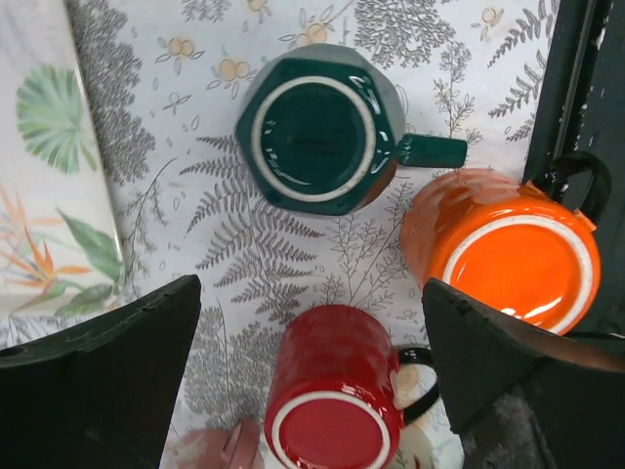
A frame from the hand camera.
Query: A vertical line starts at the photo's centre and slides sideways. To reach a side edge without ever crossing the orange mug at pixel column 493, row 236, which way should it slide, right or left?
Result: Left
Query: If this image were projected onto a see-through screen, is the leaf-printed tray at pixel column 62, row 268 on the right or left for viewers behind the screen?
Result: Right
Query: Which of the orange mug at pixel column 493, row 236 or the red mug at pixel column 333, row 417 leaves more empty space between itself and the bottom of the image?
Result: The orange mug
Query: If the red mug at pixel column 333, row 417 and the orange mug at pixel column 493, row 236 swapped places, which one would move leftward in the picture, the red mug at pixel column 333, row 417 or the orange mug at pixel column 493, row 236?
Result: The orange mug
